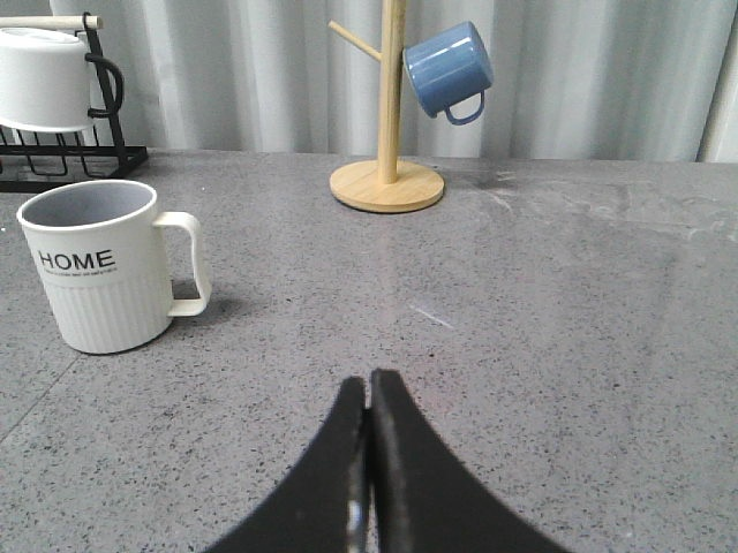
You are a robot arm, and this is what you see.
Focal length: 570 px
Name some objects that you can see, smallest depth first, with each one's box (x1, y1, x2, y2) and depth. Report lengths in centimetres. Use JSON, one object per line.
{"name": "white mug", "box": [17, 180, 211, 354], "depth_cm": 34.3}
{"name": "blue mug", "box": [404, 22, 494, 126], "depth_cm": 52.0}
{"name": "white mug", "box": [0, 28, 123, 134], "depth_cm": 54.8}
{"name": "wooden mug tree", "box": [329, 0, 444, 213], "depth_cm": 61.6}
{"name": "black wire rack", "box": [0, 13, 148, 194], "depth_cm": 69.3}

